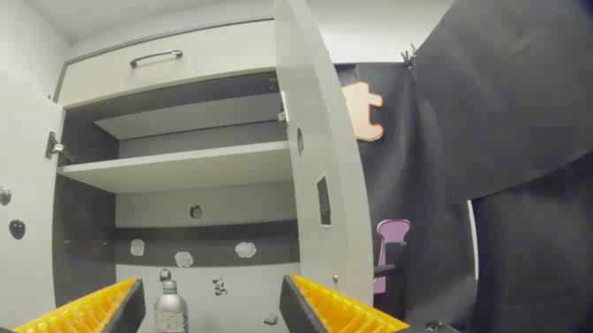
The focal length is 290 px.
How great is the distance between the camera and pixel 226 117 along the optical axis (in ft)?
2.21

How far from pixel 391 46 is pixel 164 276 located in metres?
1.66

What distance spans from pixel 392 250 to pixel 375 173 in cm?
30.9

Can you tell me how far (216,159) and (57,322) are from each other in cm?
42.1

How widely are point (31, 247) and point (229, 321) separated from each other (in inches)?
20.20

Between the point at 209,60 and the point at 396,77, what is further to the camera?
the point at 396,77

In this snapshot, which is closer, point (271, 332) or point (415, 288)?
point (271, 332)

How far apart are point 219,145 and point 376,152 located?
0.59 metres

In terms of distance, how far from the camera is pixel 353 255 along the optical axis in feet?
0.54

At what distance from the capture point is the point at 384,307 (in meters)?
0.86

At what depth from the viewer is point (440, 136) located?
3.258 feet

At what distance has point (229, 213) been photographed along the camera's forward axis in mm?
693

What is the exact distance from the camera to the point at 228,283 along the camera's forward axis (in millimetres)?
641

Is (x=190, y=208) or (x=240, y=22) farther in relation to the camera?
(x=190, y=208)

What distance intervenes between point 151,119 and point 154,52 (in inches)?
7.75

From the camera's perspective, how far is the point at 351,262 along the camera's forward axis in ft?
0.53

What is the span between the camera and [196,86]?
507 millimetres

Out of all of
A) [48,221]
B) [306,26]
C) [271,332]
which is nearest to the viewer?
[306,26]

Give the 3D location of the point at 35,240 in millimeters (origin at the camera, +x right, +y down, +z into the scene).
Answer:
(-443, 157, 320)

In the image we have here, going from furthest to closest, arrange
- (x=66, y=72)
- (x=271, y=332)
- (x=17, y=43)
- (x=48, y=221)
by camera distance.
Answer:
1. (x=17, y=43)
2. (x=271, y=332)
3. (x=66, y=72)
4. (x=48, y=221)

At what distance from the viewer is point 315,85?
21.2cm

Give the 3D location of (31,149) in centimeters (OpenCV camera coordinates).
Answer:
(-46.3, -3.8, 33.6)

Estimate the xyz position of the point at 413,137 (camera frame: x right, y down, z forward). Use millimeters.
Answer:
(468, -121, 1038)
